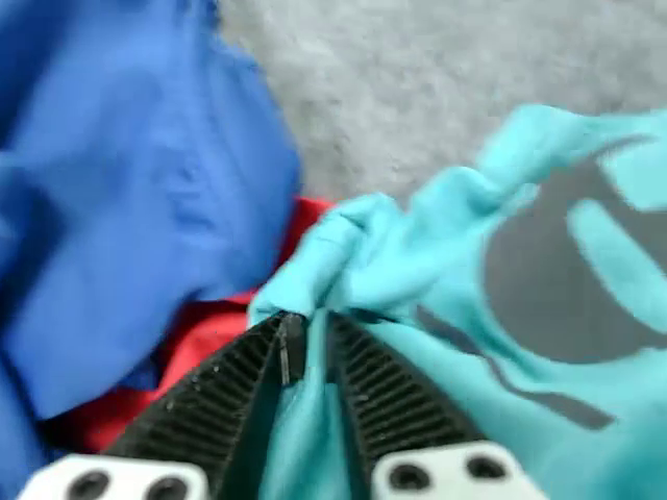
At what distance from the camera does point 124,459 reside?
0.077 m

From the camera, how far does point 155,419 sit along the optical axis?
8.8 centimetres

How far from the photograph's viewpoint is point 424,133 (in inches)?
5.81

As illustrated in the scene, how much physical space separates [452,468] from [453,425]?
0.49 inches

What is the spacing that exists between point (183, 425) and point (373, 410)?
3.5cm

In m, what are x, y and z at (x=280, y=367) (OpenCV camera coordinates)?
(-0.010, 0.030, 0.116)

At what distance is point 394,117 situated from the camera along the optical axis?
0.485 ft

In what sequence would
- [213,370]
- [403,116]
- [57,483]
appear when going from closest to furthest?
[57,483] < [213,370] < [403,116]

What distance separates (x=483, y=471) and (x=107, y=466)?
0.195 feet

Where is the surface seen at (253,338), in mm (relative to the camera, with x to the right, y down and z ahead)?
(-16, 22, 113)

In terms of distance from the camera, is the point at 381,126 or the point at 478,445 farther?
the point at 381,126

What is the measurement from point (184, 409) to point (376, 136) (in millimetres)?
97

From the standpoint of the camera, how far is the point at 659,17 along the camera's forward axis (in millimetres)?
142

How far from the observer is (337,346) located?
109mm

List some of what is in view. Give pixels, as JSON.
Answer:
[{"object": "teal shirt", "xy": [500, 261]}, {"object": "blue shirt", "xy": [116, 188]}, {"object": "red shirt", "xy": [210, 345]}]

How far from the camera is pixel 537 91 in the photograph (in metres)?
0.144

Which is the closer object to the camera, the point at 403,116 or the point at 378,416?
the point at 378,416

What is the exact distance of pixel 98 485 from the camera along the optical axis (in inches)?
2.87
